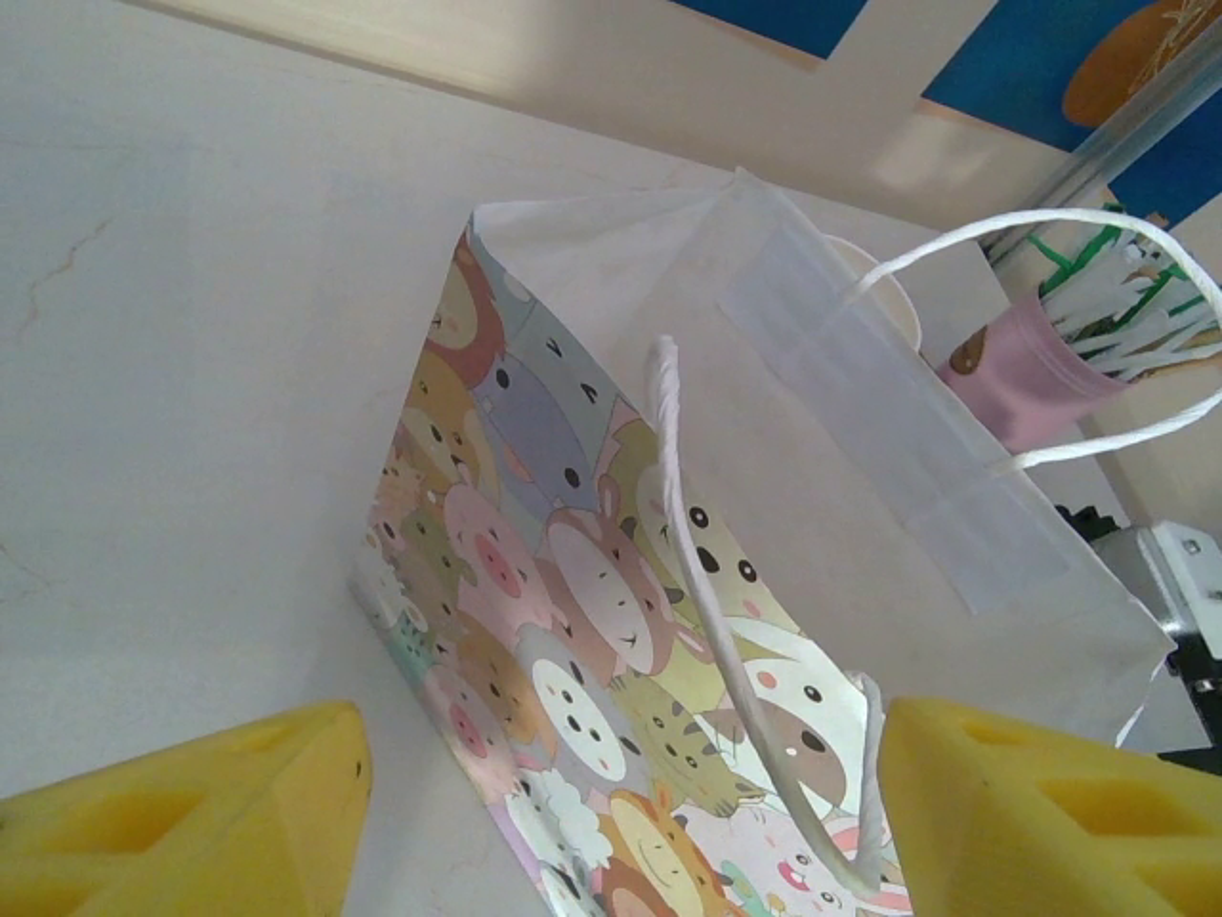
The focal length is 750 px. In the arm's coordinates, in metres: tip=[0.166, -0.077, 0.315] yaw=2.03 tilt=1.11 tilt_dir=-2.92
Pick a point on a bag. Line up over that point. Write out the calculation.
Bag: pixel (520, 581)
Going straight down, the gripper lands at: (328, 904)
Offset right in the image ≈ 0.026 m
Offset up in the image ≈ 0.086 m
Image right, in the arm's axes = (cos(yaw), sin(yaw)) = (cos(2.03), sin(2.03)) = (-0.443, 0.896)
Image up, in the arm's axes = (-sin(yaw), cos(yaw)) = (-0.896, -0.443)
Move = offset right × image right + offset up × image up = 0.026 × (-0.443, 0.896) + 0.086 × (-0.896, -0.443) = (-0.089, -0.015) m
Goal = tip + move = (0.166, -0.077) + (-0.089, -0.015) = (0.077, -0.092) m
Distance to move = √((-0.089)² + (-0.015)²) = 0.090 m
Lined up to begin with (within 0.02 m)? 0.090 ≥ 0.02, so no
